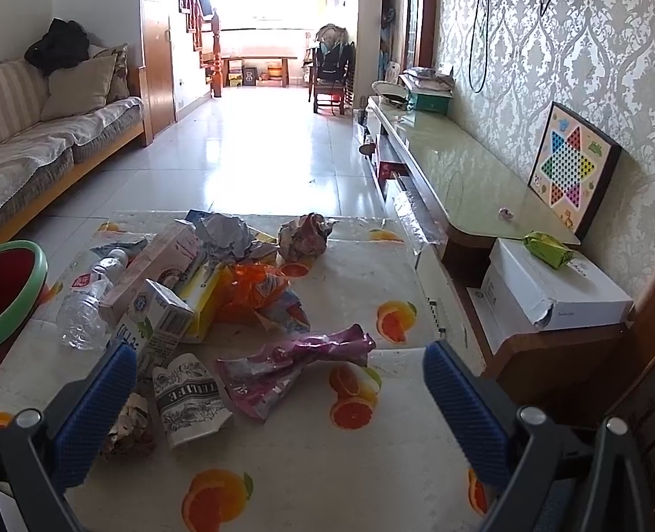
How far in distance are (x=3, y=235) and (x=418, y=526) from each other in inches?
57.73

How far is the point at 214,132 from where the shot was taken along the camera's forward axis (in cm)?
244.9

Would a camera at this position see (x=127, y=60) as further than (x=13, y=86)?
Yes

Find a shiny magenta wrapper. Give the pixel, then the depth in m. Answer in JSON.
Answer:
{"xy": [288, 365], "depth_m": 0.326}

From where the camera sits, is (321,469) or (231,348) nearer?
(321,469)

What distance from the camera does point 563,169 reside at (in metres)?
0.78

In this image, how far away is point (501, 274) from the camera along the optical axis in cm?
65.9

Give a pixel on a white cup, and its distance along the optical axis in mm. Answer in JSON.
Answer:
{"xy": [192, 399], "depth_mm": 262}

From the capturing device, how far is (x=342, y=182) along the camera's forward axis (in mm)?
1823

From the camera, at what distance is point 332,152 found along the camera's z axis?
2.19 meters

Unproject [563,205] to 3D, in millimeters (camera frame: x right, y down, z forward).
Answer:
(663, -150, 798)

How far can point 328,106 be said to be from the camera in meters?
3.19

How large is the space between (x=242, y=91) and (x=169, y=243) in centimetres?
427.9

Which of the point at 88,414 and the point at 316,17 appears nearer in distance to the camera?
the point at 88,414

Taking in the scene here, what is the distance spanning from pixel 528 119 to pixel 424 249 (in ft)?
2.06

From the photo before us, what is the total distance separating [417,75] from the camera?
1629mm

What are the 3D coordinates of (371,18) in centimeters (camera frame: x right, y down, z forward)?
(47.4, -217.8, 253.3)

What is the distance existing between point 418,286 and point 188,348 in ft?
1.01

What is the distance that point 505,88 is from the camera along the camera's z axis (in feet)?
3.58

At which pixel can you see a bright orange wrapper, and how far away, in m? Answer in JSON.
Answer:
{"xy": [254, 292], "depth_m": 0.360}

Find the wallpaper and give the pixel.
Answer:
(623,31)
